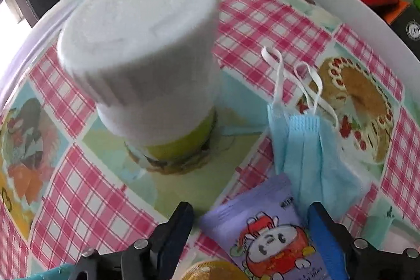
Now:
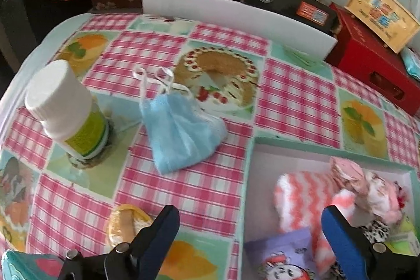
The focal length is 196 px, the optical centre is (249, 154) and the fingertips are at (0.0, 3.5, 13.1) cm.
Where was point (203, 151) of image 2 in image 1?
[338, 212]
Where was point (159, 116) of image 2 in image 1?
[304, 146]
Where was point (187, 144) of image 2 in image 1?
[328, 199]
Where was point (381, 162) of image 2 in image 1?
out of view
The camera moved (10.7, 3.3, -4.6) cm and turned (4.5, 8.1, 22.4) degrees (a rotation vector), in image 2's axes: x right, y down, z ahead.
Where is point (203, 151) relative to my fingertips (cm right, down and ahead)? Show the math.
Match in image 1: (338, 212)
Lens distortion: too large to triangulate
Depth ≈ 18.4 cm
Right of the camera = (x - centre x) · depth / focal length = (203 - 249) · 18.4 / 196 = -4.3 cm
Down from the camera = (y - centre y) · depth / focal length = (151 - 154) · 18.4 / 196 = -0.3 cm
Offset = (right, down, depth) - fingertips = (-4.3, -0.3, 18.4) - (0.0, 3.5, 13.1) = (-4.3, -3.8, 5.3) cm
Would closing now pinch that exact spot? no
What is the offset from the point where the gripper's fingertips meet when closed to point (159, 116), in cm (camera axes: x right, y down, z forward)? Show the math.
Match in image 1: (304, 146)
Lens distortion: too large to triangulate
Depth ≈ 17.8 cm
Right of the camera ≈ -8.9 cm
Down from the camera ≈ -3.8 cm
Offset = (right, down, depth) - fingertips = (-8.9, -3.8, 17.8) - (0.0, 3.5, 13.1) = (-8.9, -7.3, 4.7) cm
Would closing now pinch that exact spot? no
